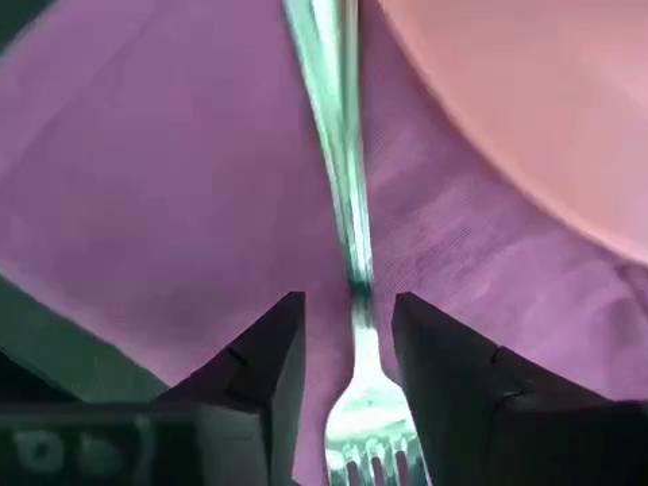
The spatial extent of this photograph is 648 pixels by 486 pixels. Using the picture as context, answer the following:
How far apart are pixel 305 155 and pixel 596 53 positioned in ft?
0.26

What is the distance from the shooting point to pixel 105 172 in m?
0.11

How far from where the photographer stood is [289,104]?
10.9cm

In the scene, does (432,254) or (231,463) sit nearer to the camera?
(231,463)

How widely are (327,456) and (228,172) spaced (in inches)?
3.29

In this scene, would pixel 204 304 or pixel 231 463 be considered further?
pixel 204 304

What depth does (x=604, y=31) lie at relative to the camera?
0.11m

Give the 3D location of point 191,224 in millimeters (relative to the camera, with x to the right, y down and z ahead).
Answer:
(-34, -5, 112)

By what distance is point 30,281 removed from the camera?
0.11 meters

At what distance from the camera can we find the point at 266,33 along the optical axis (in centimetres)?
10.5

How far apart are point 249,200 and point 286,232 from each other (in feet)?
0.04

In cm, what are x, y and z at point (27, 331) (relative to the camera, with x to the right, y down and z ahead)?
(-7.6, 2.3, 11.1)

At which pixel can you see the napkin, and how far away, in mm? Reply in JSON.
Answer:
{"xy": [159, 203], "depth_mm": 110}

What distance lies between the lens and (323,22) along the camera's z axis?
0.340 ft

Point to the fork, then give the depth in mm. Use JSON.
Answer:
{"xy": [361, 292], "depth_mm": 117}

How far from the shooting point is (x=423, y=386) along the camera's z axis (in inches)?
3.46

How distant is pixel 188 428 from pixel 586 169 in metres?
0.12

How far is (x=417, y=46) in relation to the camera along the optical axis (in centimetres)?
10.6
